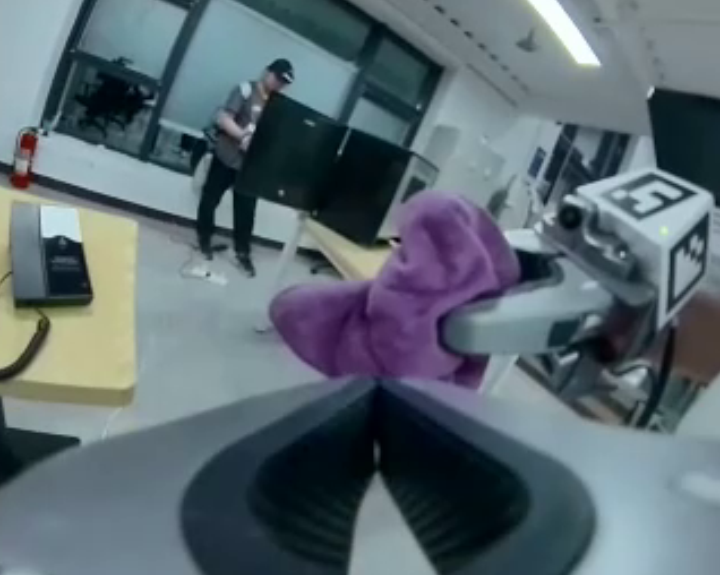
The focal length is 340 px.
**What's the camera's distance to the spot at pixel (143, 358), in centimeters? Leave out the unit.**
135.2

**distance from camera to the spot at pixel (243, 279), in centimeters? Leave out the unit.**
236.5

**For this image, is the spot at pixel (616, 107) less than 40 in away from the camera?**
No.

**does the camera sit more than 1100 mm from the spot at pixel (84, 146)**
Yes.

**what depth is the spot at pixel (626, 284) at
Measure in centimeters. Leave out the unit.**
16.5

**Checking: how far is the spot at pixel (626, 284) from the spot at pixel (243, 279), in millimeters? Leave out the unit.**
2406

